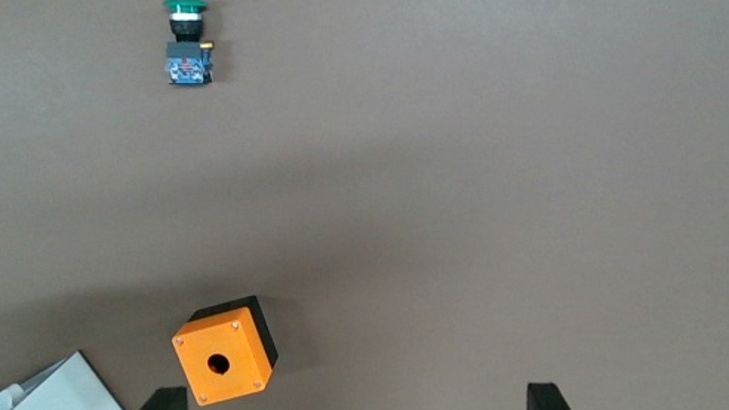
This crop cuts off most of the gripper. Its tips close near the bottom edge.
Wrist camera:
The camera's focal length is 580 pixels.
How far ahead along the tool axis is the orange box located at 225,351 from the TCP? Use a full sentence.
In the pointing direction, the distance still to close between the jaws and the orange box located at 225,351 is 38.1 cm.

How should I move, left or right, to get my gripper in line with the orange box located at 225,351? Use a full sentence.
Relative to my fingers, the orange box located at 225,351 is on my left.

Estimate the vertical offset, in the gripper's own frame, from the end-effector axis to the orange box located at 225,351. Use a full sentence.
The gripper's vertical error to the orange box located at 225,351, expressed in its own frame, is 14.8 cm down.

